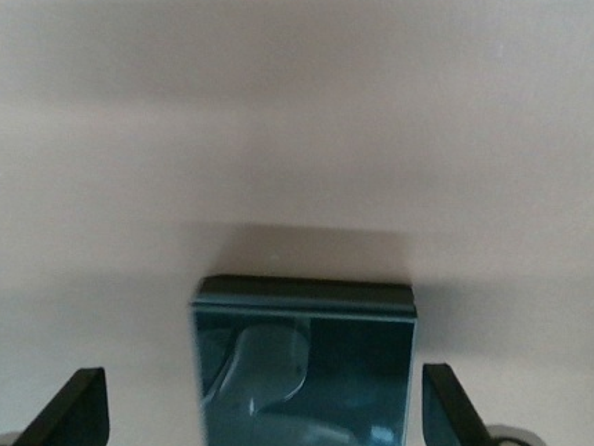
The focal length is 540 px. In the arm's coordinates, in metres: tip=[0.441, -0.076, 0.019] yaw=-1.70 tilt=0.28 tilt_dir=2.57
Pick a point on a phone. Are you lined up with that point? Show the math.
Phone: pixel (304, 385)
Going straight down, the gripper lands at: (270, 351)
Offset right in the picture ~ 0.011 m
Offset up in the picture ~ -0.014 m
Picture right, in the arm's axes = (cos(yaw), sin(yaw)) = (cos(-1.70), sin(-1.70)) = (-0.129, -0.992)
Picture up, in the arm's axes = (-sin(yaw), cos(yaw)) = (0.992, -0.129)
Move = offset right * picture right + offset up * picture up = 0.011 * (-0.129, -0.992) + (-0.014) * (0.992, -0.129) = (-0.015, -0.009) m
Target = tip + move = (0.441, -0.076) + (-0.015, -0.009) = (0.426, -0.085) m
Length of the move = sqrt((-0.015)**2 + (-0.009)**2) = 0.017 m
Lined up (within 0.02 m)? 0.017 < 0.02, so yes
